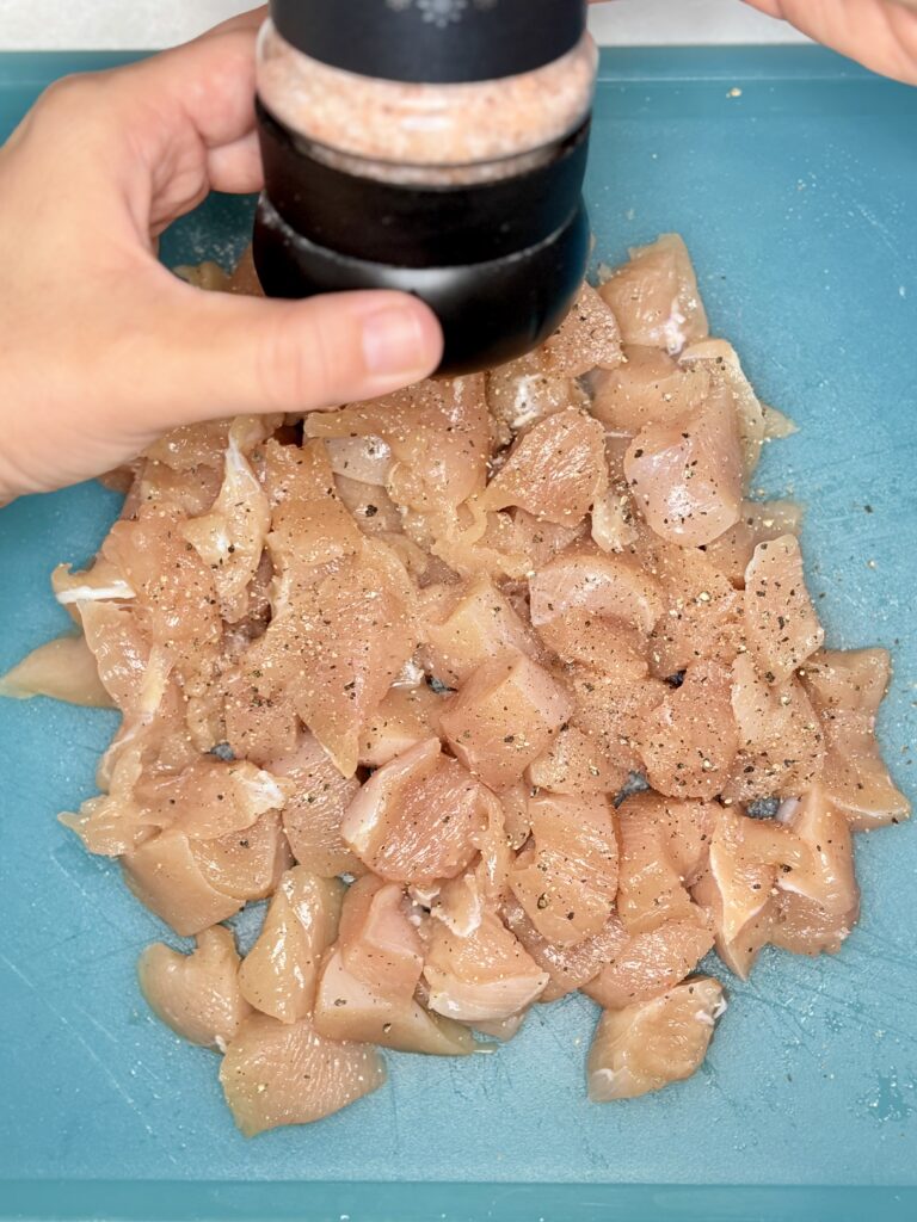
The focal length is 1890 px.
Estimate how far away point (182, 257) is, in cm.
49.8
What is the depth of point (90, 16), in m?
0.493
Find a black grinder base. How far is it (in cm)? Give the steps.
Pixel: (429, 245)
Edges: (258, 213), (583, 271)
Size in the image = sqrt((583 - 258)^2 + (271 - 213)^2) = 330 px
Real size: about 6.4 cm
Distance from the camera = focal length * real size / size in the image = 1890 * 6.4 / 330 = 36.7 cm
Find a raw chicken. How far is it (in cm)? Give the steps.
Pixel: (690, 471)
Edges: (670, 542), (714, 384)
Size in the image = sqrt((714 - 670)^2 + (542 - 384)^2) = 164 px
Real size: about 4.2 cm
Distance from the camera = focal length * real size / size in the image = 1890 * 4.2 / 164 = 48.4 cm
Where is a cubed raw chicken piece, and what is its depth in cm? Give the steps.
Pixel: (234, 523)
Edges: (223, 618), (244, 415)
Size in the image = sqrt((244 - 223)^2 + (618 - 415)^2) = 204 px
Real size: about 5.1 cm
Distance from the camera = focal length * real size / size in the image = 1890 * 5.1 / 204 = 47.2 cm
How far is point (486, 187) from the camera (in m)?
0.348
